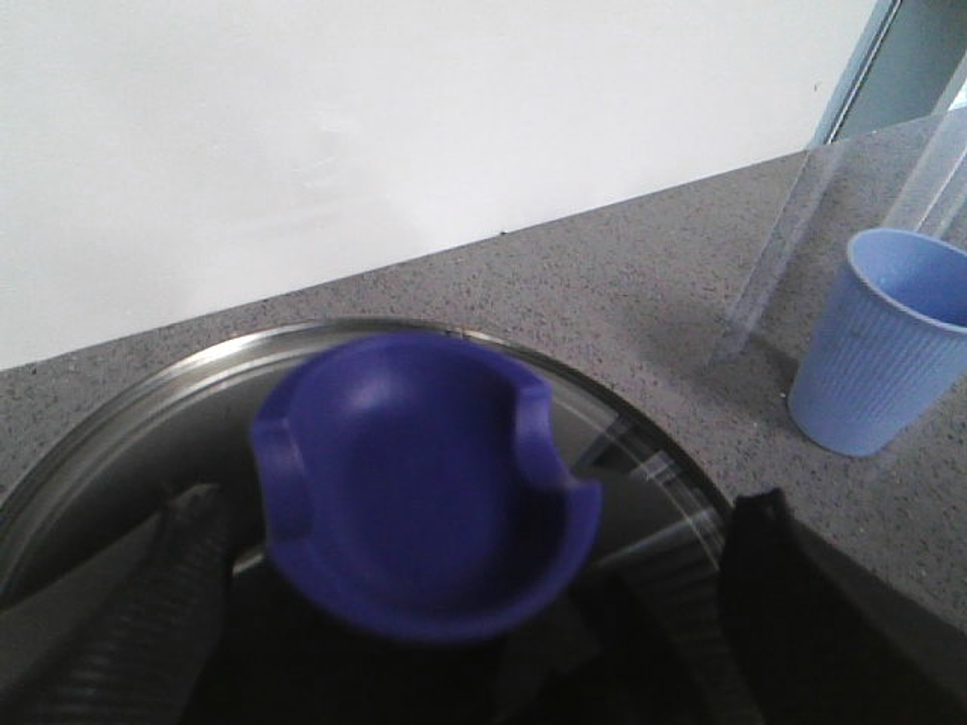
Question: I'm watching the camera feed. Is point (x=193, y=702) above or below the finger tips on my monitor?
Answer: below

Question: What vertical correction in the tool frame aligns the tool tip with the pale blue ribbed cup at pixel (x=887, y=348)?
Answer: down by 60 millimeters

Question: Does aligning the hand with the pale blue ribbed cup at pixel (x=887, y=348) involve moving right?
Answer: yes

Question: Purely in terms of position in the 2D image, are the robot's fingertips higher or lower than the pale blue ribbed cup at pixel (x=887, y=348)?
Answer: lower

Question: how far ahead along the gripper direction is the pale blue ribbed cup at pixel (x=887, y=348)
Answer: approximately 231 millimeters

